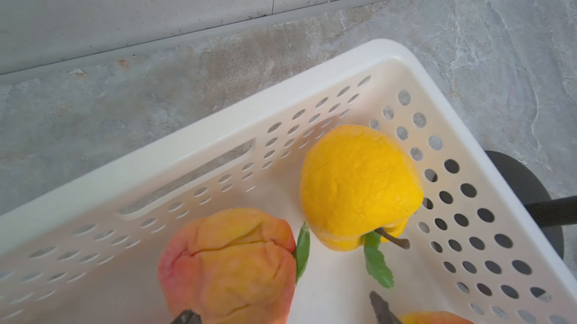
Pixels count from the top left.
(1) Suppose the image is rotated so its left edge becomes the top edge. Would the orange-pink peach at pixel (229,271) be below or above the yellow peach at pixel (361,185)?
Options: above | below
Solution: above
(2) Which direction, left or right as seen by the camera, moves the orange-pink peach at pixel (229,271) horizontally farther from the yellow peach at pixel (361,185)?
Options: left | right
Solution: left
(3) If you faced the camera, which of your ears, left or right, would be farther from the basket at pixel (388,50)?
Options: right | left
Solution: right
